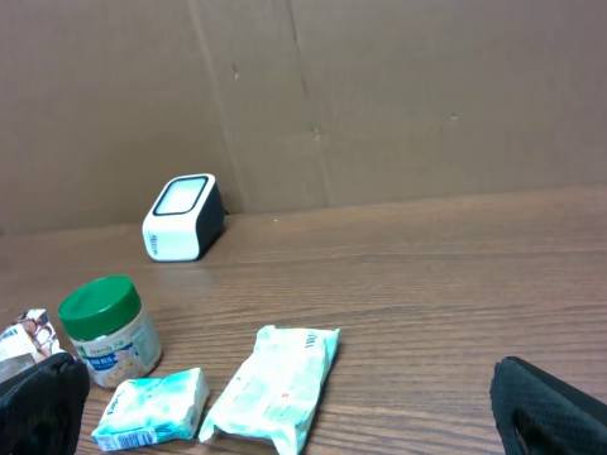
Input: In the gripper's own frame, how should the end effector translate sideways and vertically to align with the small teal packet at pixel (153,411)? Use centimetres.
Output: left by 10.7, then down by 17.8
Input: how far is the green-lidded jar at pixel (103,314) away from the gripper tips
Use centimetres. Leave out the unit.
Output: 30.0
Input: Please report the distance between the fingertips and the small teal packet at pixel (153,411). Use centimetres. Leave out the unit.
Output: 25.3
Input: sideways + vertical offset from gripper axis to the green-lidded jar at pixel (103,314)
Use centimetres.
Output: left by 16.5, then down by 13.9
